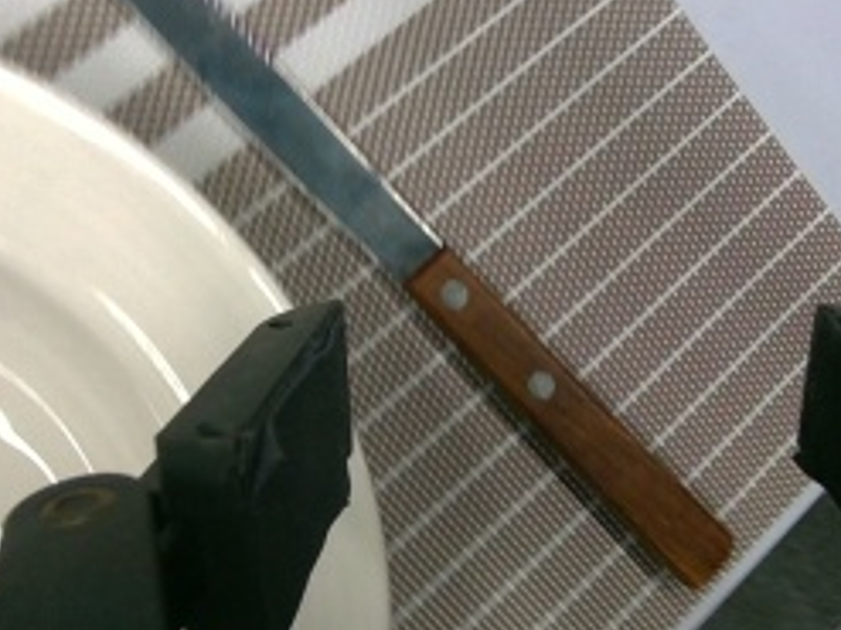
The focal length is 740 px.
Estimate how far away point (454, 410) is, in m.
0.168
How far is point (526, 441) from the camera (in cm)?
17.2
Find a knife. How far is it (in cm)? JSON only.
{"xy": [682, 536], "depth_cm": 16.8}
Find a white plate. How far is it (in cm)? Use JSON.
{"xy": [28, 291], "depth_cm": 12.8}
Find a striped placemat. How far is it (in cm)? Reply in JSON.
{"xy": [471, 22], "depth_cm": 17.1}
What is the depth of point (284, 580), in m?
0.075
